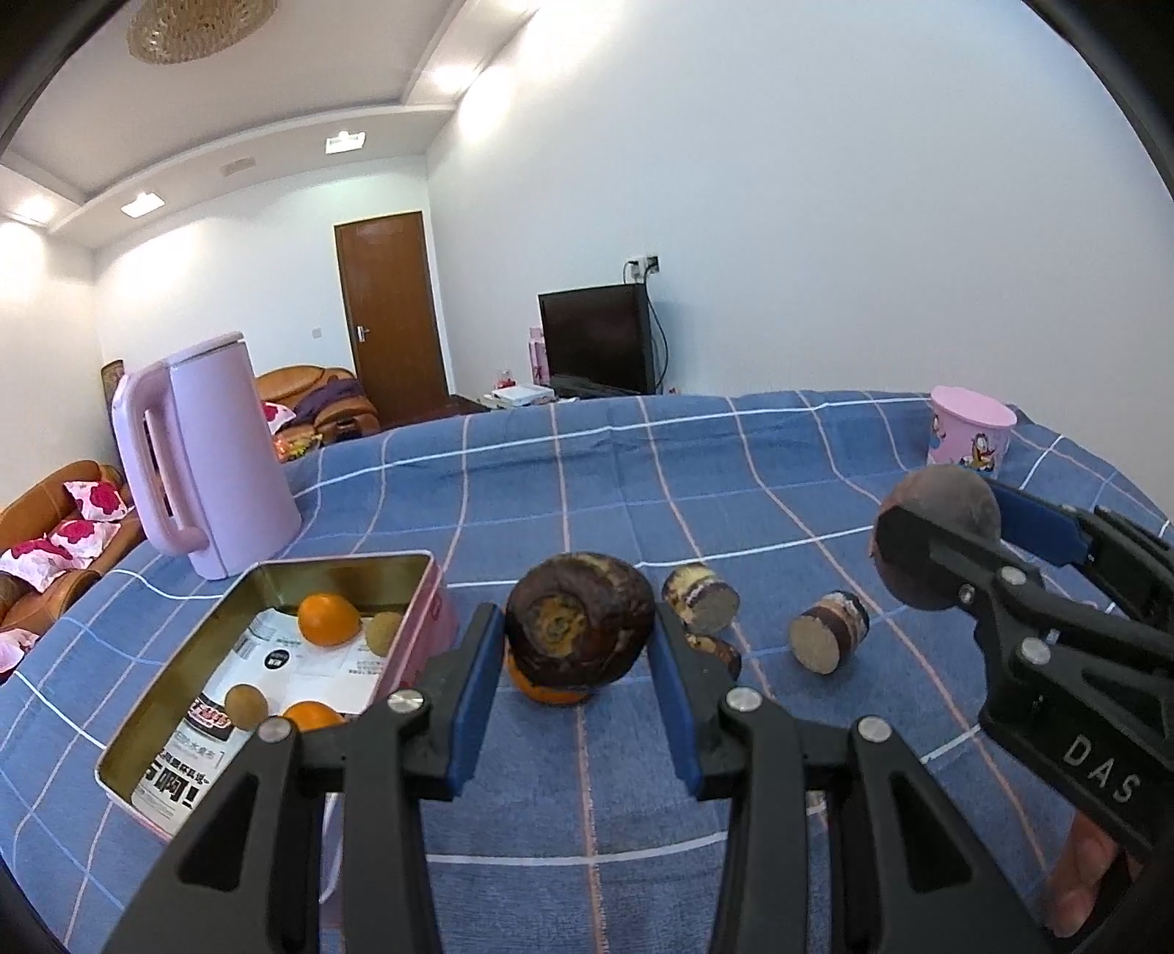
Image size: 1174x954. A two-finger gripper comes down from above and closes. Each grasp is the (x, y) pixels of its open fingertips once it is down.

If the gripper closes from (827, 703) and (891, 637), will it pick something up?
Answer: No

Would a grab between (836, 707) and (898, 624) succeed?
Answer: No

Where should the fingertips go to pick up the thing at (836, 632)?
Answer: [[773, 626], [880, 657]]

